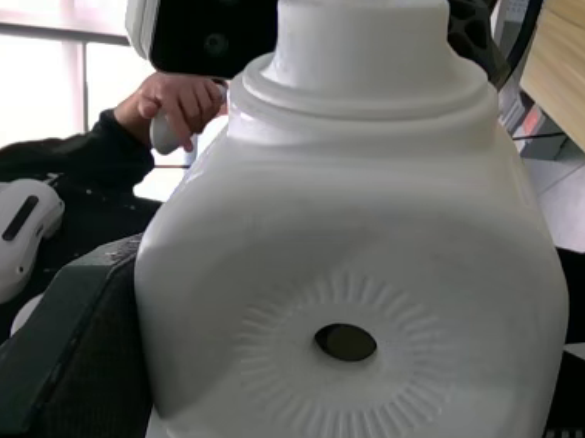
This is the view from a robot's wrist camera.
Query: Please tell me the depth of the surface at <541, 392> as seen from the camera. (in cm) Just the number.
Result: 8.1
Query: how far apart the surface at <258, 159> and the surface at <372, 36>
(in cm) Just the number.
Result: 2.0
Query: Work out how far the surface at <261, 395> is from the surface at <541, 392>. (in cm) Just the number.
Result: 3.8
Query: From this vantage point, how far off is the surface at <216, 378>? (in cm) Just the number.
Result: 8.5
